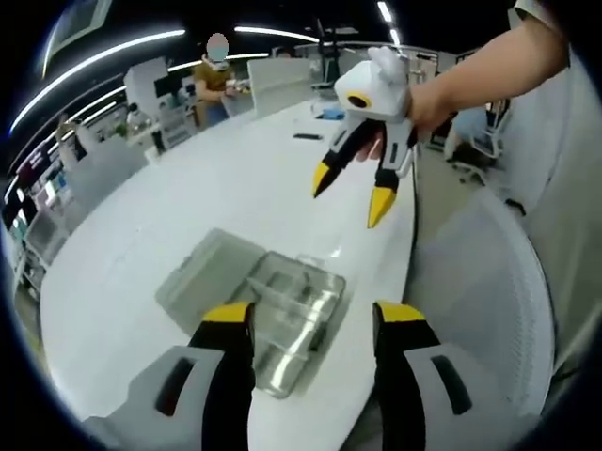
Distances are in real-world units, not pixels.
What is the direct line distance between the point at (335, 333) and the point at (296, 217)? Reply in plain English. The direct distance between the point at (335, 333) and the point at (296, 217) works out to 229 mm.
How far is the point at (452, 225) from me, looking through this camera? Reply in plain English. In camera coordinates, the point at (452, 225) has a depth of 237 mm.
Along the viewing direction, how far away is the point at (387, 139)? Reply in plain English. From the lens, the point at (387, 139) is about 207 mm away.
